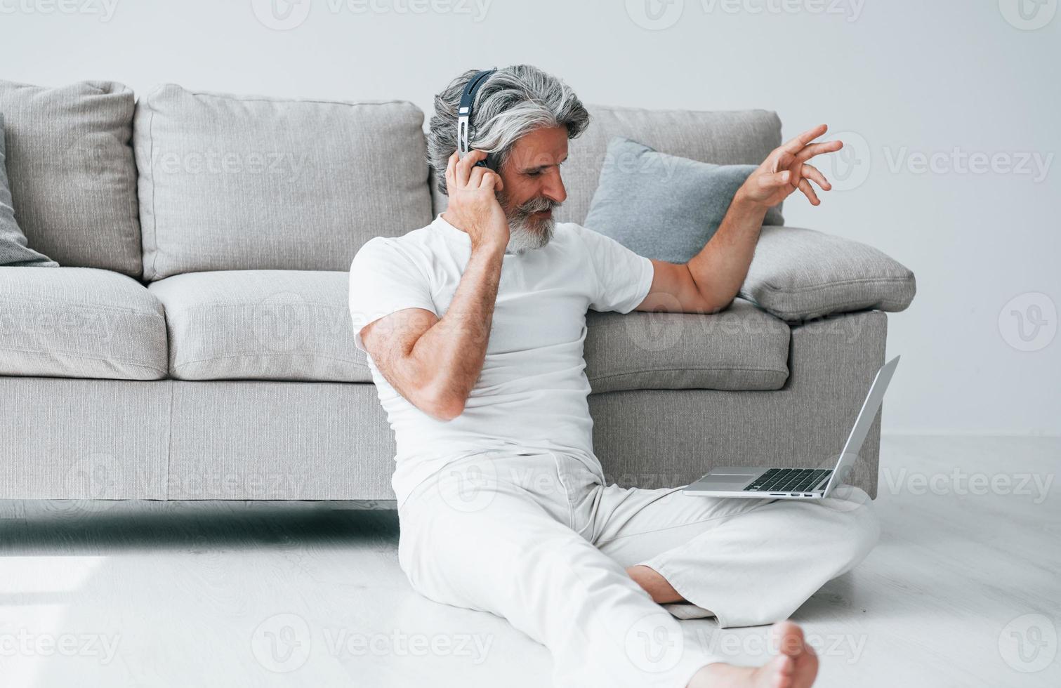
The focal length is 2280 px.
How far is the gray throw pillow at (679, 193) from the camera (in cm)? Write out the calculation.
Edges: (584, 224), (756, 167)
Actual size ≈ 31.4 cm
Size in pixels = √((756 - 584)² + (224 - 167)²) = 181 px
Distance from the camera = focal length × actual size / size in pixels = 2280 × 31.4 / 181 = 395.5 cm
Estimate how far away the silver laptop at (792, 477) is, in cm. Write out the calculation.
Edges: (683, 490), (901, 357)
Actual size ≈ 36.4 cm
Size in pixels = √((901 - 683)² + (490 - 357)²) = 255 px
Distance from the camera = focal length × actual size / size in pixels = 2280 × 36.4 / 255 = 325.5 cm
